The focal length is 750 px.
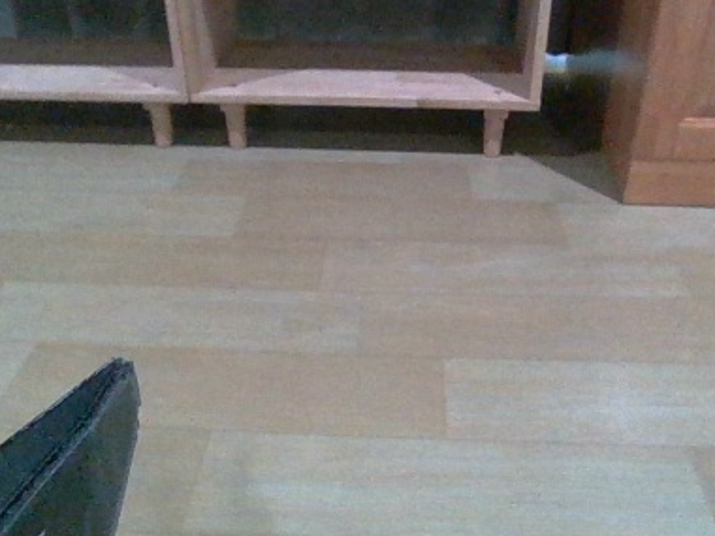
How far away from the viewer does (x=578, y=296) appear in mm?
966

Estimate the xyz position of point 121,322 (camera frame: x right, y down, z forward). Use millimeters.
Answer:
(-290, 66, 933)

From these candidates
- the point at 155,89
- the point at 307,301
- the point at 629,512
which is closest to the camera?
the point at 629,512

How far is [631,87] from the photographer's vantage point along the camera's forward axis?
1.11 m

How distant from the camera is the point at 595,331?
91.2 cm

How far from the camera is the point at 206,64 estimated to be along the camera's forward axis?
1289 millimetres

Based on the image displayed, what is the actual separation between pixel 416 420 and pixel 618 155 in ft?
2.06

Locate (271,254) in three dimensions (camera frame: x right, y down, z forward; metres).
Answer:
(-0.117, -0.019, 1.041)

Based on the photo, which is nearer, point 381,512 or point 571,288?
point 381,512

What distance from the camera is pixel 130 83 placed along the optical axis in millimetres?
1307

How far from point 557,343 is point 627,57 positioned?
1.625ft

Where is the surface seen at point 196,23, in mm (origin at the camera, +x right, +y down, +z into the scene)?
(-267, -407, 1225)

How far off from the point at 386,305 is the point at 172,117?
0.65 metres

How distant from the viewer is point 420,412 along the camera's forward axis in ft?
2.67

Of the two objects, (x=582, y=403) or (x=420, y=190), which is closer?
(x=582, y=403)

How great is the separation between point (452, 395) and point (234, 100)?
69.7 centimetres

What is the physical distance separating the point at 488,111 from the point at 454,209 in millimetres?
233

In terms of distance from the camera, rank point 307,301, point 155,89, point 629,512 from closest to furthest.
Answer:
point 629,512, point 307,301, point 155,89

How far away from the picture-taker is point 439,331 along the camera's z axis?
916 mm

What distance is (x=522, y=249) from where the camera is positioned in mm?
1045

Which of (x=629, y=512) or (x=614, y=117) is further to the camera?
(x=614, y=117)

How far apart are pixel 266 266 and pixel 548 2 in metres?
0.60

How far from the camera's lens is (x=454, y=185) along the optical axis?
117.6 centimetres
